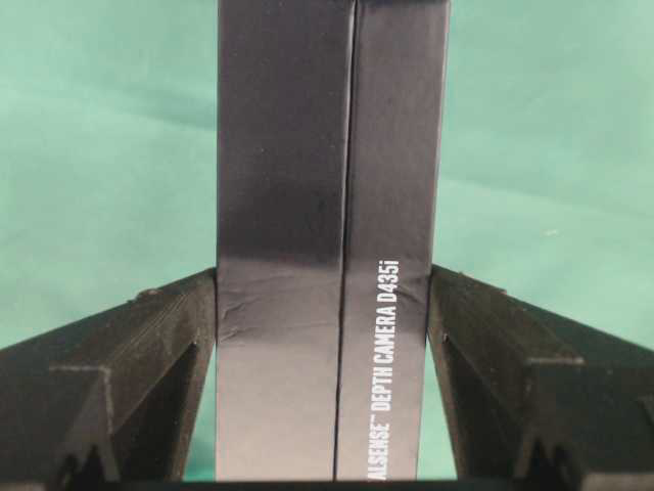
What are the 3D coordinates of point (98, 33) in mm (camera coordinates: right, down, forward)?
(-127, -125, 376)

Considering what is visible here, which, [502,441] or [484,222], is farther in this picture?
[484,222]

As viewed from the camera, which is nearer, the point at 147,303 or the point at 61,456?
the point at 61,456

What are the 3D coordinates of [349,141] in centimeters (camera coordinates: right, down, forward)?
(0.6, -2.4, 13.9)

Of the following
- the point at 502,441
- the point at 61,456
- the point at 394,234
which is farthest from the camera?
the point at 394,234

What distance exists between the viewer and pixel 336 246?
14.3 cm

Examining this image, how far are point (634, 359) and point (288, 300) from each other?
0.240 feet

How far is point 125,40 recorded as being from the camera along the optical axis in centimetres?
37.6

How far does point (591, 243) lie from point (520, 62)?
107 millimetres

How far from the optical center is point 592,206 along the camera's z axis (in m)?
0.365

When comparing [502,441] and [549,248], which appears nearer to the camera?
[502,441]

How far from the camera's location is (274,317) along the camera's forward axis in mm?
147

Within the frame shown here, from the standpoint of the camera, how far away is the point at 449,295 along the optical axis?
13.7 cm

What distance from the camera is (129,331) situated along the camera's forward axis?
11.1cm

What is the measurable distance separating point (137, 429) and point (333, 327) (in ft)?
0.157

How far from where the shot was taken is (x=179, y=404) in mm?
133

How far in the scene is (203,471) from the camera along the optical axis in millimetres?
438

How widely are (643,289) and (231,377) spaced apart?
0.298 meters

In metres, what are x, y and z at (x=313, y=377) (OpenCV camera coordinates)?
(-0.002, 0.028, 0.151)

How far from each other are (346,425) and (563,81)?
0.879ft

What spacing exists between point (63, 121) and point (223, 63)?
0.290 metres

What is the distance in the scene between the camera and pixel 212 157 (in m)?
0.386

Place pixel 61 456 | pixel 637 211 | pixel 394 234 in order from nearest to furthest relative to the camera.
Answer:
1. pixel 61 456
2. pixel 394 234
3. pixel 637 211
